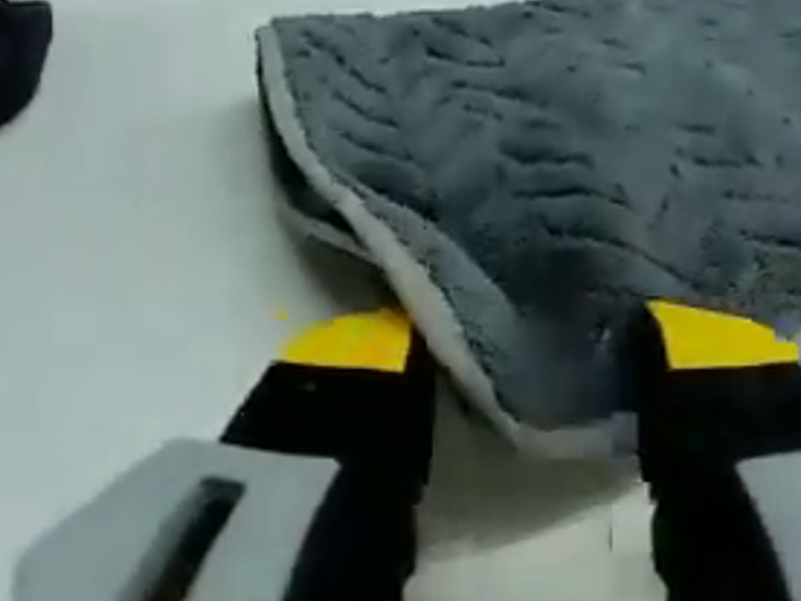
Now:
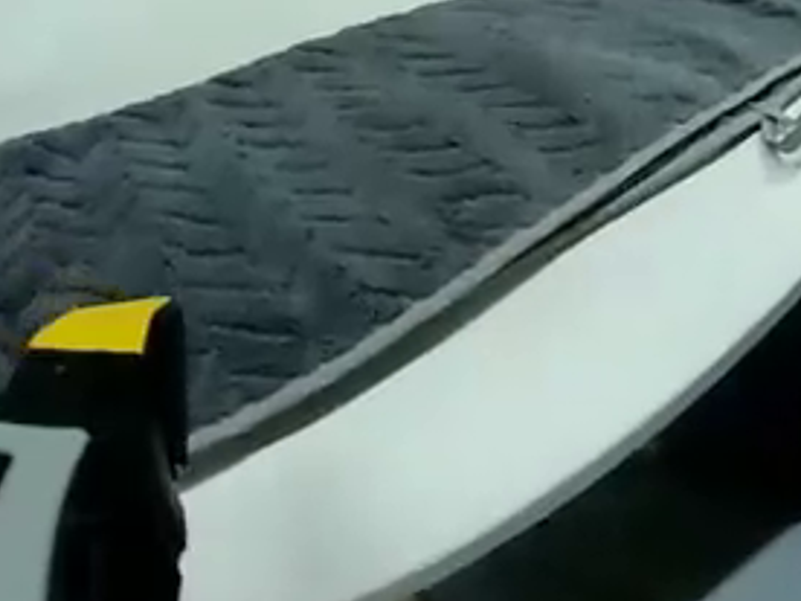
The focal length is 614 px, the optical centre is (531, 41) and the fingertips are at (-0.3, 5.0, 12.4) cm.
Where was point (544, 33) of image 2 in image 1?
out of view
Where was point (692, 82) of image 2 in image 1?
out of view
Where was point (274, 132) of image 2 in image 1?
[732, 48]
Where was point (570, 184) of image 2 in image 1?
out of view
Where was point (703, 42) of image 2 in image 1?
out of view
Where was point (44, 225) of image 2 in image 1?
[481, 113]
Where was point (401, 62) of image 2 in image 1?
out of view
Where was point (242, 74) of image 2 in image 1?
out of view
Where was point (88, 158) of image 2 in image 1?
[511, 47]
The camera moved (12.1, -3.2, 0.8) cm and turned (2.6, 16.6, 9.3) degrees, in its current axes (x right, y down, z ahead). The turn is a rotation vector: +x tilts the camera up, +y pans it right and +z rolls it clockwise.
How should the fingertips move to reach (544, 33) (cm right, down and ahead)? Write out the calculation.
Match in image 1: out of view, so can't triangulate
Estimated depth ≈ 32.9 cm
Right of the camera = (x − centre x) × depth / focal length = (544 − 531) × 32.9 / 614 = 0.7 cm
Down from the camera = (y − centre y) × depth / focal length = (33 − 41) × 32.9 / 614 = -0.4 cm
Offset = (right, down, depth) − fingertips = (0.7, -0.4, 32.9) − (-0.3, 5.0, 12.4) = (1.0, -5.4, 20.5) cm
Is that point where the fingertips would close? no
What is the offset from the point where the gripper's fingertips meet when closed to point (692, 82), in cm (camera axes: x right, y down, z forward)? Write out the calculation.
Match in image 1: out of view, so can't triangulate
Estimated depth ≈ 29.5 cm
Right of the camera ≈ 7.9 cm
Down from the camera ≈ 2.0 cm
Offset = (right, down, depth) − fingertips = (7.9, 2.0, 29.5) − (-0.3, 5.0, 12.4) = (8.2, -3.0, 17.1) cm
Is that point where the fingertips would close? no
